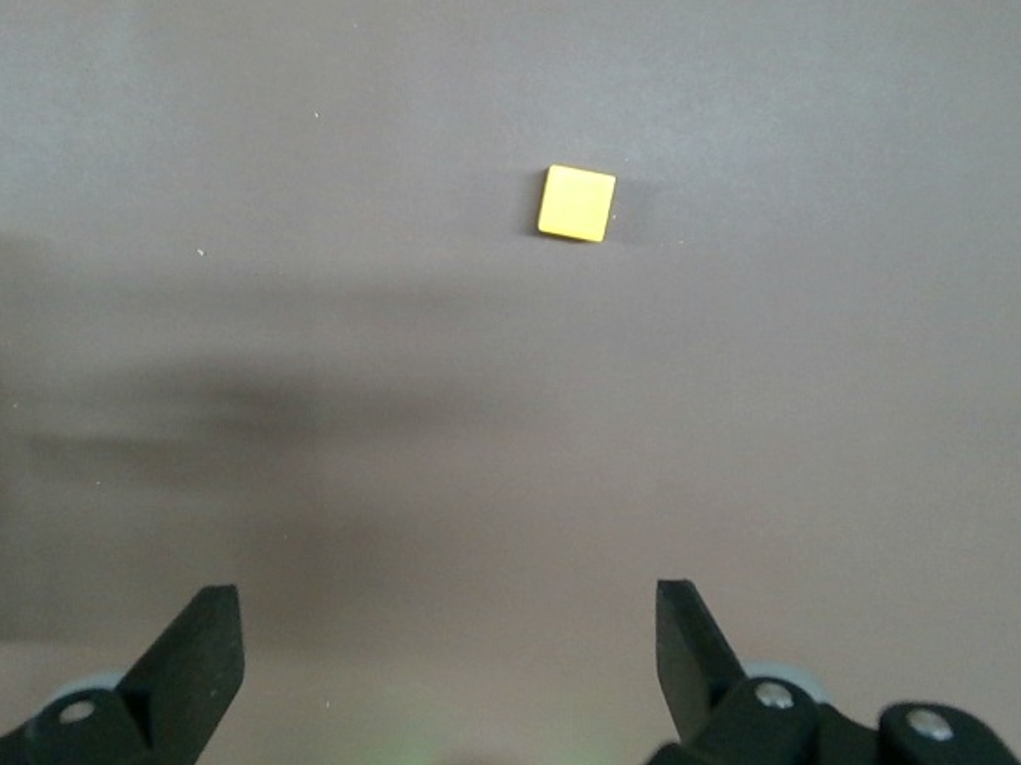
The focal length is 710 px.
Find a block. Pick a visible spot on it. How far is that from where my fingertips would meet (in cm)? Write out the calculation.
Where the fingertips would meet: at (449, 594), depth ≈ 16.4 cm
Block: at (578, 196), depth ≈ 53.4 cm
Forward = object depth - fingertip depth = 53.4 - 16.4 = 37.0 cm
Right of the fingertips ≈ 7.3 cm
Down from the fingertips ≈ -16.6 cm
Distance = sqrt(forward^2 + right^2 + down^2) = sqrt(37.0^2 + 7.3^2 + (-16.6)^2) = 41.2 cm
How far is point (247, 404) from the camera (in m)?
0.626
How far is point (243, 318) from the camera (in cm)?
61.1
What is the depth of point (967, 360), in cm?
58.9
